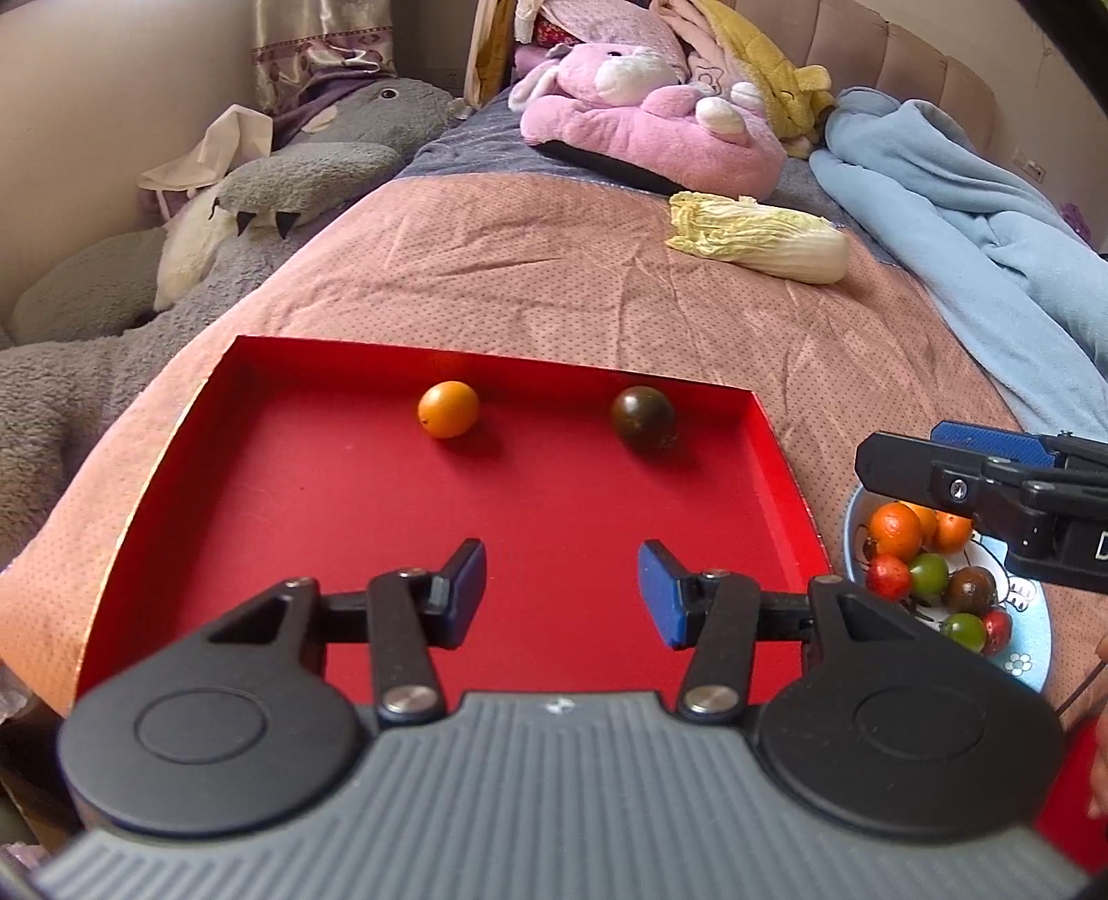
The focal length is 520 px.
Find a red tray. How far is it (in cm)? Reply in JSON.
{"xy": [302, 464], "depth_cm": 25.0}
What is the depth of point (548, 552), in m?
0.247
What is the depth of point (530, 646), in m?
0.211
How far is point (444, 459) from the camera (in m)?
0.272
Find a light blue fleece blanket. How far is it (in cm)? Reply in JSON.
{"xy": [925, 170], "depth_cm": 65.1}
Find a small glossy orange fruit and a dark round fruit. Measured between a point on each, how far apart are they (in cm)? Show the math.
Small glossy orange fruit: at (448, 410), depth ≈ 26.8 cm
Dark round fruit: at (644, 420), depth ≈ 28.7 cm
Offset in the image plane ≈ 10.6 cm
Depth offset = 28.7 - 26.8 = 1.9 cm
Distance = √(offset in the image plane² + depth offset²) = √(10.6² + 1.9²) = 10.8 cm
